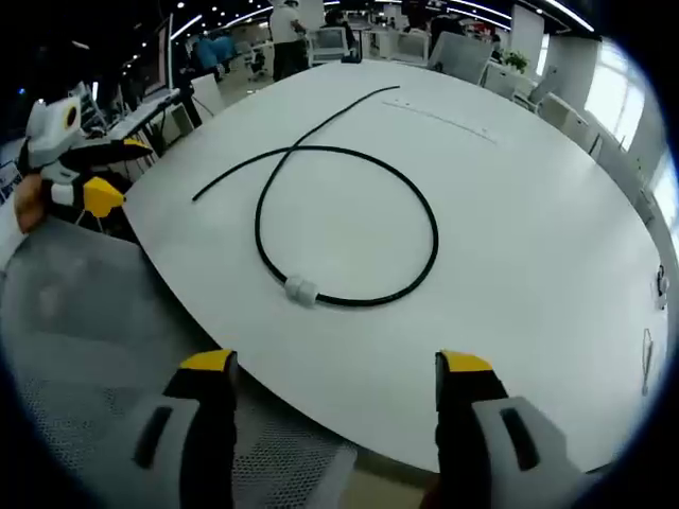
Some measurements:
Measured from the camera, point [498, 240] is 23.5 centimetres away.
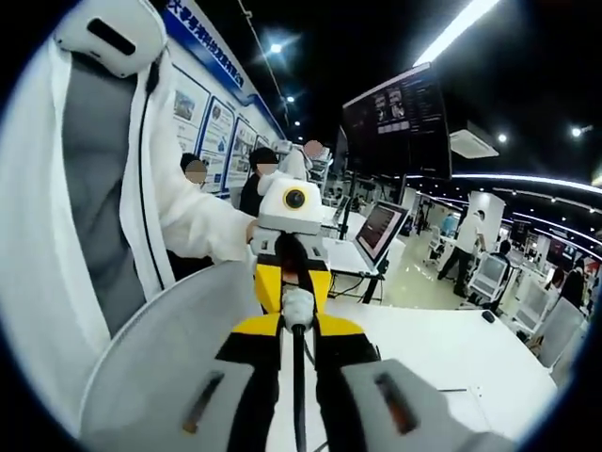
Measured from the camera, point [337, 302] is 68.3 centimetres away.
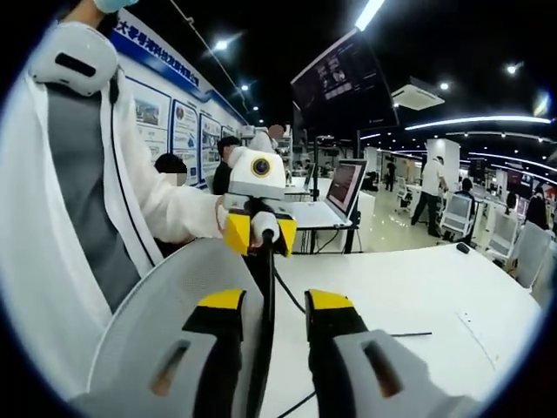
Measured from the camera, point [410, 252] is 69.0 centimetres away.
